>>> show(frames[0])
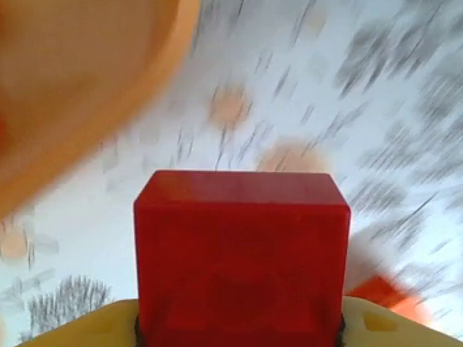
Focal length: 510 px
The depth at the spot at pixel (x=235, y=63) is twenty centimetres.
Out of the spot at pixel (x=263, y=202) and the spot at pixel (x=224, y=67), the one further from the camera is the spot at pixel (x=224, y=67).
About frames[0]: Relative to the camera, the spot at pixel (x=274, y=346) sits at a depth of eight centimetres.
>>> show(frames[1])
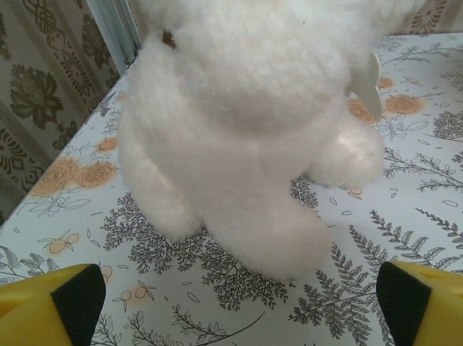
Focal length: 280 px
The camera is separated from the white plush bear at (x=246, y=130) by ten centimetres.
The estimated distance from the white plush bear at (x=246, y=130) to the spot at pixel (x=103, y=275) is fourteen centimetres.
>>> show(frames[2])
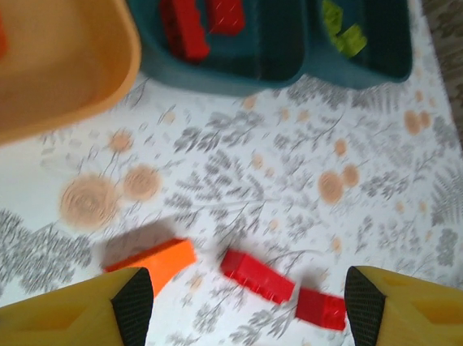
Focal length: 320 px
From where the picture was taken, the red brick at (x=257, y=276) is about twenty-seven centimetres away.
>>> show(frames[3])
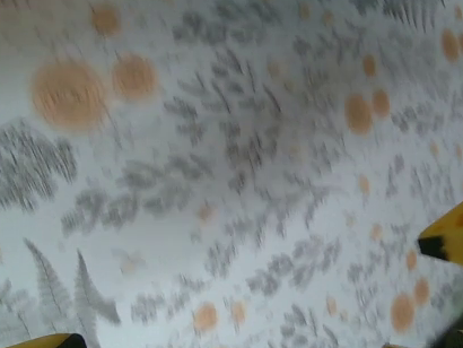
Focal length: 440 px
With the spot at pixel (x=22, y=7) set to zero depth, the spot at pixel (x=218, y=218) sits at six centimetres.
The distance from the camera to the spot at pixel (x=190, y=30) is thirty-one centimetres.
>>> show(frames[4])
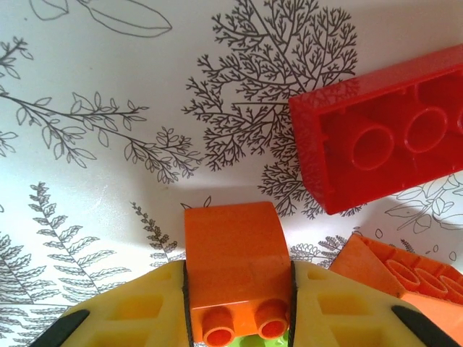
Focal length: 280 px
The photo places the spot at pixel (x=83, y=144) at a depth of eight centimetres.
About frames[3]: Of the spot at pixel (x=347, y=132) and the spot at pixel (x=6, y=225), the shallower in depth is the spot at pixel (x=6, y=225).
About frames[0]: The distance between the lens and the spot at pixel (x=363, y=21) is twenty centimetres.
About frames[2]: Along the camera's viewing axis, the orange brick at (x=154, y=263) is twenty-three centimetres out.
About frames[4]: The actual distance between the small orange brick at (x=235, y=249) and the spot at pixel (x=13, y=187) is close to seven centimetres.
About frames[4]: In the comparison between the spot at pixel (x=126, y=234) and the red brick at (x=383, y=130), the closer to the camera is the red brick at (x=383, y=130).
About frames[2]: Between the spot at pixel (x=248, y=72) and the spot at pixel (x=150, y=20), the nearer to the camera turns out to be the spot at pixel (x=150, y=20).
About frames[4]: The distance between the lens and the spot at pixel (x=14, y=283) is ten centimetres.
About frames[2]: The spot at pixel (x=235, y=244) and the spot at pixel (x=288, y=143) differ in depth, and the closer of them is the spot at pixel (x=235, y=244).
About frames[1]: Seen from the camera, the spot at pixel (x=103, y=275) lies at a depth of eighteen centimetres.
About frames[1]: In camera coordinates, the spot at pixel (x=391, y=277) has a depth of nine centimetres.
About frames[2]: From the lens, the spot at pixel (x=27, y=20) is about twenty-four centimetres away.
